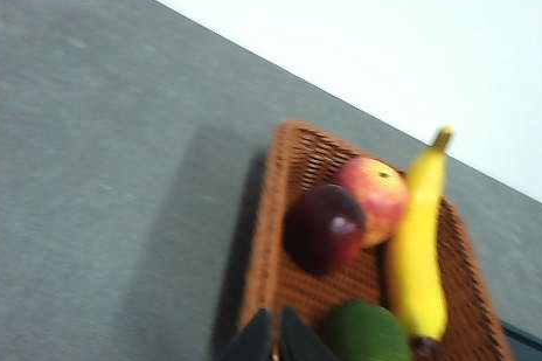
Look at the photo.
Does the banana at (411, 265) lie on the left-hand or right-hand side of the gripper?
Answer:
right
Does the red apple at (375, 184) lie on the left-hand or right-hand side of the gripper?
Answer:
right
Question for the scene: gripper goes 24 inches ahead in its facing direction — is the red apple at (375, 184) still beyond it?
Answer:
no
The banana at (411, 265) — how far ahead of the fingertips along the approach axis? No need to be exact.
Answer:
about 27 centimeters
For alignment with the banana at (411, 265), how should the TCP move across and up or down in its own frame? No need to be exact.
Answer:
right 11 centimeters, down 13 centimeters
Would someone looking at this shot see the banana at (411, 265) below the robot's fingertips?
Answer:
no
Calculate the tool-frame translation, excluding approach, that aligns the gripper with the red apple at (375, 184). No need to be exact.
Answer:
right 8 centimeters, down 7 centimeters
